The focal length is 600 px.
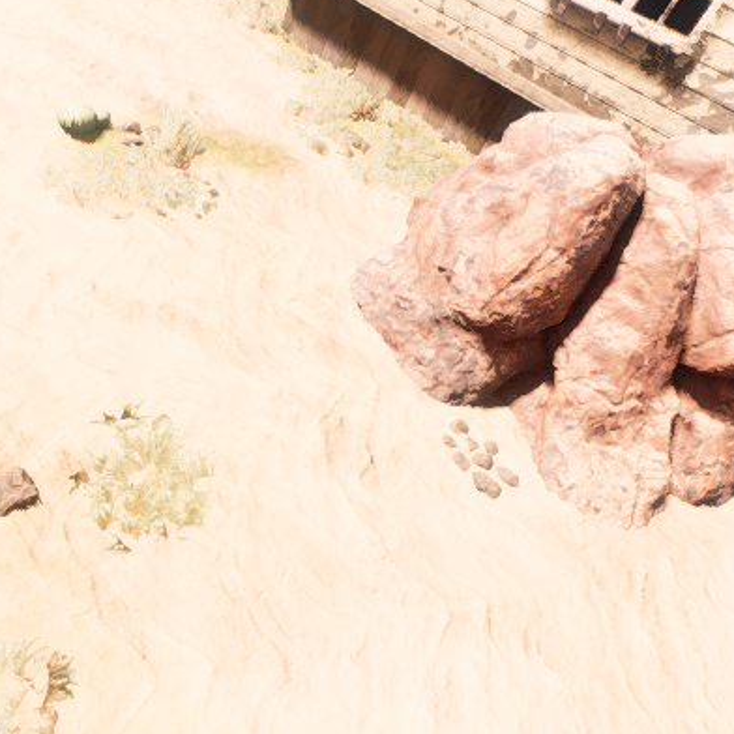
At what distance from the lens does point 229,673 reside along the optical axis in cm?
243

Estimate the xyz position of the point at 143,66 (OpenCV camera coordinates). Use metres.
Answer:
(-2.33, -3.13, 5.81)

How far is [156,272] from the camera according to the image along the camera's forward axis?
12.5 ft

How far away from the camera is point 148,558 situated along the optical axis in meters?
2.58

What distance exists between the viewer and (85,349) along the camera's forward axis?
3183mm

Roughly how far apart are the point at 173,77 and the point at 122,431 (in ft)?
15.1

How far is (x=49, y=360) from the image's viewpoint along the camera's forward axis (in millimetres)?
3026

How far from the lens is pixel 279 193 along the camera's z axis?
509 centimetres

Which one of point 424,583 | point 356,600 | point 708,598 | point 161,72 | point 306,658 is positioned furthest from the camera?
point 161,72

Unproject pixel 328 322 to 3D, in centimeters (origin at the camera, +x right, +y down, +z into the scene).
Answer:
(-29, -31, 416)

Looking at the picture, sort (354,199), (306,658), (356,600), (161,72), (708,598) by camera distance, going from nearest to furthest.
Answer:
(306,658) < (356,600) < (708,598) < (354,199) < (161,72)

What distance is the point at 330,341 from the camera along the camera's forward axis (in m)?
4.05

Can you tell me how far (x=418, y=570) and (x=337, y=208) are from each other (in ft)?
10.8

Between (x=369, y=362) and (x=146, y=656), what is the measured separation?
226 cm

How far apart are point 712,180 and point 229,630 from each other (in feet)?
13.2

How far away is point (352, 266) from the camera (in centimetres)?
475

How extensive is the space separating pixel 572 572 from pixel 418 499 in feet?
3.01

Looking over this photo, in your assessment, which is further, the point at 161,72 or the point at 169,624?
the point at 161,72

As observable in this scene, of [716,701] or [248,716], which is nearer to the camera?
[248,716]

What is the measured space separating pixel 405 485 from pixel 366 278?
1668 millimetres

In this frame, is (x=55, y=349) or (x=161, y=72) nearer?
(x=55, y=349)

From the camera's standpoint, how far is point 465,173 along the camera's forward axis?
4676 millimetres

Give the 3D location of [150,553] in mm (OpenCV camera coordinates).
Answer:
(-969, 824, 2605)
